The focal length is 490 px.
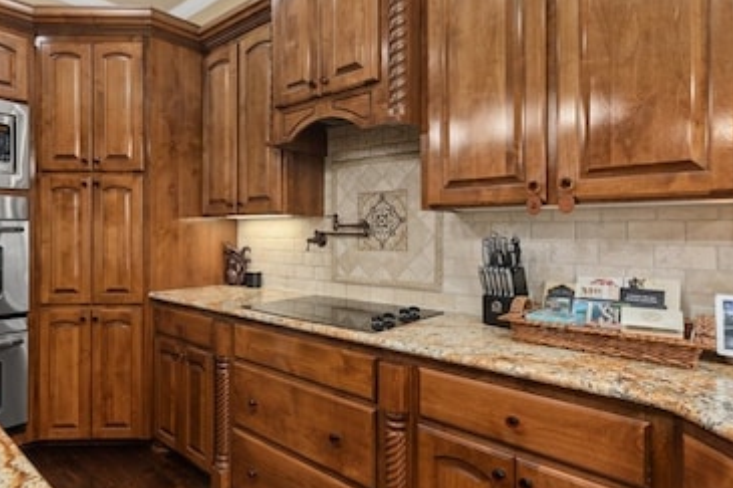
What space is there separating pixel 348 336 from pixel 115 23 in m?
2.31

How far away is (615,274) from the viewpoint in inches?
72.1

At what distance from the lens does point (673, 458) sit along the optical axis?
122 centimetres

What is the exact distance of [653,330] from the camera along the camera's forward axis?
4.83 feet

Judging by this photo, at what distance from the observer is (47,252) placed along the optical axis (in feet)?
8.50

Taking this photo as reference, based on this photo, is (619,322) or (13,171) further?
(13,171)

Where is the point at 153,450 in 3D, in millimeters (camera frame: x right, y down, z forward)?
(-1274, 1215, 2748)

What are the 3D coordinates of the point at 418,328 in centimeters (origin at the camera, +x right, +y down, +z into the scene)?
(17, 31, 184)

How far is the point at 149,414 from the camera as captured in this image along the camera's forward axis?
273cm

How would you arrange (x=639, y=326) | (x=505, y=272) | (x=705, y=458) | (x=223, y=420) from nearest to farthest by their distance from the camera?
(x=705, y=458)
(x=639, y=326)
(x=505, y=272)
(x=223, y=420)

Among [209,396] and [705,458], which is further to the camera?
[209,396]

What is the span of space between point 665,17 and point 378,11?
918mm

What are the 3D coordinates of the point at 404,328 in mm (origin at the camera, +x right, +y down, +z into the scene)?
(117, 306, 1833)

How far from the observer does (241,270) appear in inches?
121

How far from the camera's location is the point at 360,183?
2.53 metres

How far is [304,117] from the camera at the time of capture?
2.14 metres

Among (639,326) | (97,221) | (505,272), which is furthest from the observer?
(97,221)

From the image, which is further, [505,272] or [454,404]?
[505,272]

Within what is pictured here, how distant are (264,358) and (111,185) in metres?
1.50

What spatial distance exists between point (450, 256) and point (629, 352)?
85cm

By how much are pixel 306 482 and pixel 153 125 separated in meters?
2.09

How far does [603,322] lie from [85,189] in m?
2.63

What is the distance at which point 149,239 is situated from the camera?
2.73 m
